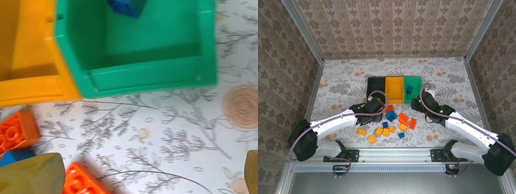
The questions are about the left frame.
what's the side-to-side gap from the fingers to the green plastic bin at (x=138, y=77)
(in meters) left by 0.012
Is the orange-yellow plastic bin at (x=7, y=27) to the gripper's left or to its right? left
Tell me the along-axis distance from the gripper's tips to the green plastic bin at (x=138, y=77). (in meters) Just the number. 0.113
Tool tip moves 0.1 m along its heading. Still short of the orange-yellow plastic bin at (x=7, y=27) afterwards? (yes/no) yes
